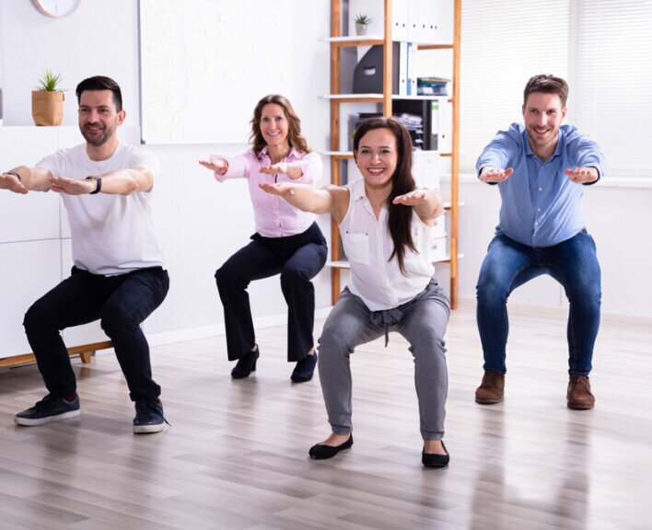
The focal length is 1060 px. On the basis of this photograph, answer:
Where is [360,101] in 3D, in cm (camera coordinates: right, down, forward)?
(20, -96, 625)

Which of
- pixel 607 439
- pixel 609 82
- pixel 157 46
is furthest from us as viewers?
pixel 609 82

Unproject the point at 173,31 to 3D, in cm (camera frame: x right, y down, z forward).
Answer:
(-76, -116, 528)

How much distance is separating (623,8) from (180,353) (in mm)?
3260

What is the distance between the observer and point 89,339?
477cm

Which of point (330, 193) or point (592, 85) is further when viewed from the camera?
point (592, 85)

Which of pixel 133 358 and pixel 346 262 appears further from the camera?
pixel 346 262

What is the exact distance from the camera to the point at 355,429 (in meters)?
3.68

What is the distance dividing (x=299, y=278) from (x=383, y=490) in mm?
1544

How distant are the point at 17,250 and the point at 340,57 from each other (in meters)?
2.59

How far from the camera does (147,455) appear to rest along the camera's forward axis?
3.38 metres

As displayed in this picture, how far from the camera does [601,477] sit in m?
3.14

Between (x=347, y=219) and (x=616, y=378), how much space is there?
1782 mm

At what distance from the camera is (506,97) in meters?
6.66

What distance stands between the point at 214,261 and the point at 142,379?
1998mm

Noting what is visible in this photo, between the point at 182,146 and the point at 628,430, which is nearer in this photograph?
the point at 628,430

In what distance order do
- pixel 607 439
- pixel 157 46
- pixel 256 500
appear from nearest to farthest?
pixel 256 500 → pixel 607 439 → pixel 157 46

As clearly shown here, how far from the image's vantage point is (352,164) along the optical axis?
631 cm

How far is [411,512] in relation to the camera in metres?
2.80

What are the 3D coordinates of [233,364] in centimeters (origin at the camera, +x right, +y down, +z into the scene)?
(-43, 46, 491)

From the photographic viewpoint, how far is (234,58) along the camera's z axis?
5.62m

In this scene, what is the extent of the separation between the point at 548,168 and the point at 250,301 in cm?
230

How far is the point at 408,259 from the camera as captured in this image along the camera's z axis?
3322 millimetres
